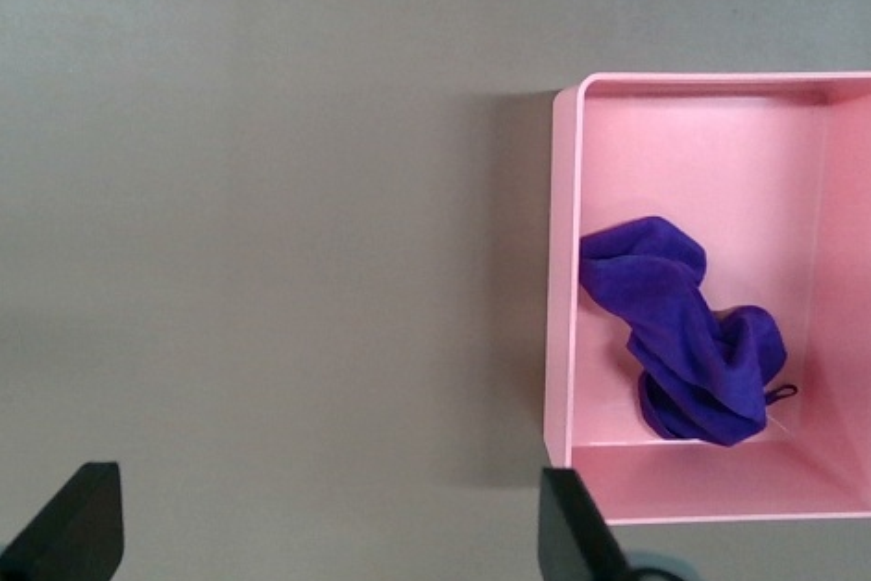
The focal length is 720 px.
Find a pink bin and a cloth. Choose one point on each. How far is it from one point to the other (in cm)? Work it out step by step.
Pink bin: at (794, 173), depth ≈ 57.3 cm
Cloth: at (707, 359), depth ≈ 53.1 cm
Offset across the image ≈ 16.8 cm
Depth offset = 57.3 − 53.1 = 4.2 cm
Total distance = √(offset across the image² + depth offset²) = √(16.8² + 4.2²) = 17.3 cm
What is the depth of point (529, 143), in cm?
56.7
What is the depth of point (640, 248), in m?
0.560
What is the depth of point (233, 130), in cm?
55.9
